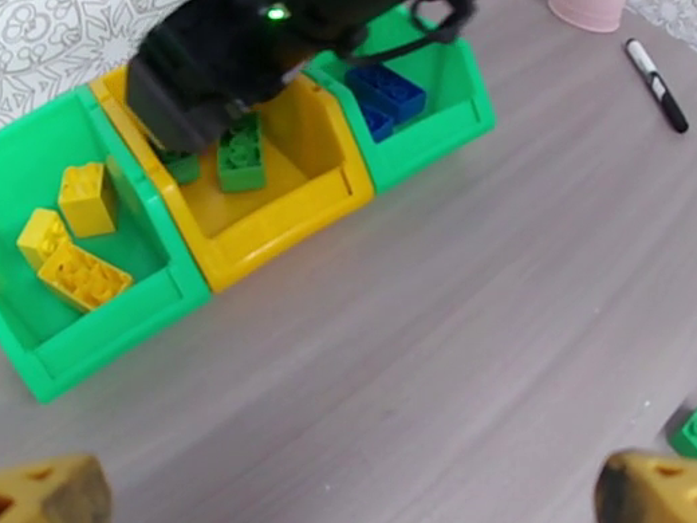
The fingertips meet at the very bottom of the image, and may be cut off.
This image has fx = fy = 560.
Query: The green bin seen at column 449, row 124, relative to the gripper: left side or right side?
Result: right
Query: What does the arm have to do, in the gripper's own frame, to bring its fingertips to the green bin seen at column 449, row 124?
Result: 77 mm to the right; 31 mm down; 319 mm forward
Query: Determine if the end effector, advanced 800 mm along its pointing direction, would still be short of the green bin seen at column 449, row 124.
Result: no
